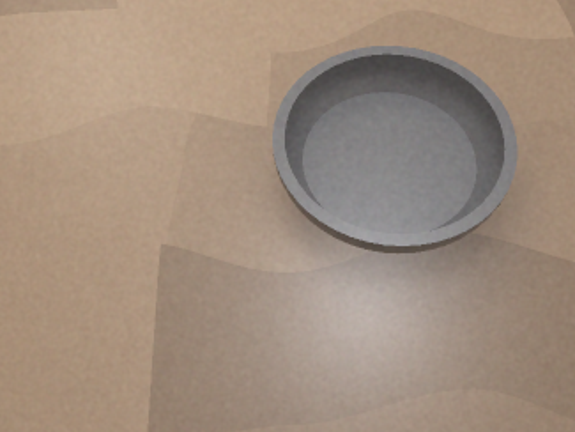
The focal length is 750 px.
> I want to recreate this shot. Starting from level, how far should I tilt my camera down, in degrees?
61
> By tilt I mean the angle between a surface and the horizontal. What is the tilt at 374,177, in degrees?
0
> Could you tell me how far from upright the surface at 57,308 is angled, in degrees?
90
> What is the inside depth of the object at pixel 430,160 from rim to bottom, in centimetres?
1.3
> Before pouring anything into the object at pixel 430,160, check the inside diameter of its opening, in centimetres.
6.9
